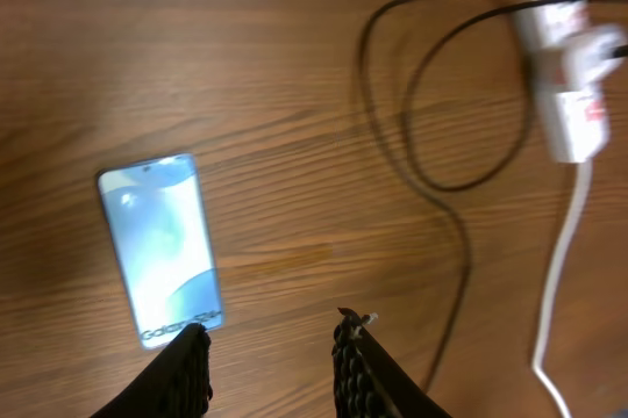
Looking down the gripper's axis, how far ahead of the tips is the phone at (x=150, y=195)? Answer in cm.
20.2 cm from the fingertips.
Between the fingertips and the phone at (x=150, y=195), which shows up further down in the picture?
The fingertips are further down in the picture.
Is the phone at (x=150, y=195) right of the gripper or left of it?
Left, as far as I can tell.
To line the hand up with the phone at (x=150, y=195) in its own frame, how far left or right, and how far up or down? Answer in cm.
Move the gripper 8.5 cm to the left and 4.9 cm down.
